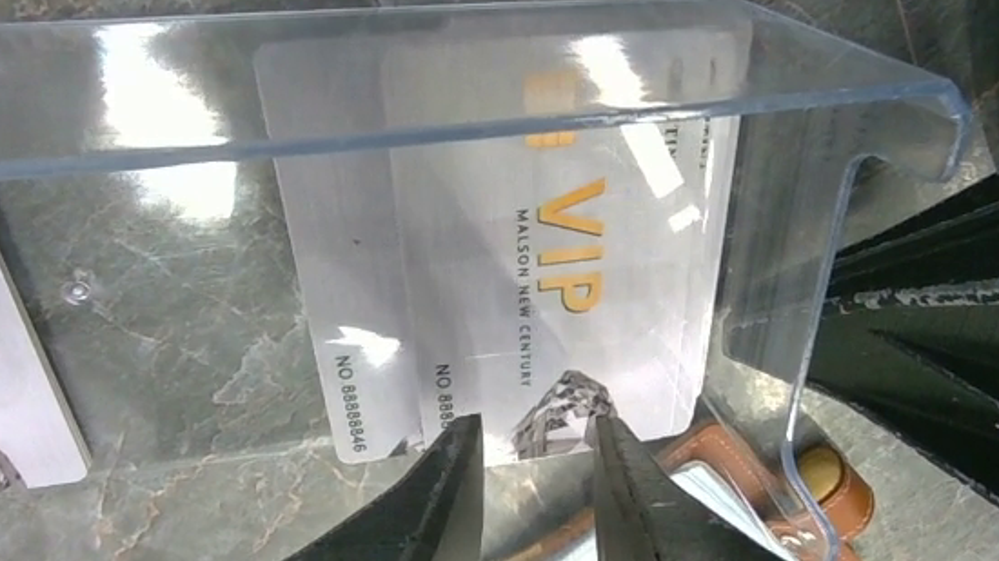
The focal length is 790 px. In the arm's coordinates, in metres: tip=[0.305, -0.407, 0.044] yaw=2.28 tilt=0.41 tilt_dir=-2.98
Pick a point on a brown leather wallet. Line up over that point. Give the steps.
Brown leather wallet: at (709, 445)
Spot straight below the gripper: (522, 389)
Offset right in the picture: about 0.050 m
Offset up in the picture: about -0.034 m
Picture right, in the arm's axes = (cos(yaw), sin(yaw)) = (cos(2.28), sin(2.28)) = (-0.651, 0.759)
Picture up, in the arm's axes = (-sin(yaw), cos(yaw)) = (-0.759, -0.651)
Move = offset right * picture right + offset up * picture up = 0.050 * (-0.651, 0.759) + (-0.034) * (-0.759, -0.651) = (-0.007, 0.060) m
New position = tip + move = (0.305, -0.407) + (-0.007, 0.060) = (0.298, -0.347) m
Length of the move = sqrt((-0.007)^2 + 0.060^2) = 0.060 m
Lined up before the move (within 0.02 m)? 0.060 >= 0.02, so no
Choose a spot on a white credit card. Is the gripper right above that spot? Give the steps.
White credit card: at (560, 222)
Spot straight below the gripper: (522, 389)
Offset right in the picture: about 0.007 m
Offset up in the picture: about 0.037 m
Picture right, in the arm's axes = (cos(yaw), sin(yaw)) = (cos(2.28), sin(2.28)) = (-0.651, 0.759)
Picture up, in the arm's axes = (-sin(yaw), cos(yaw)) = (-0.759, -0.651)
Move = offset right * picture right + offset up * picture up = 0.007 * (-0.651, 0.759) + 0.037 * (-0.759, -0.651) = (-0.033, -0.019) m
New position = tip + move = (0.305, -0.407) + (-0.033, -0.019) = (0.272, -0.426) m
Length of the move = sqrt((-0.033)^2 + (-0.019)^2) = 0.038 m
Lined up (within 0.02 m)? 0.038 >= 0.02, so no
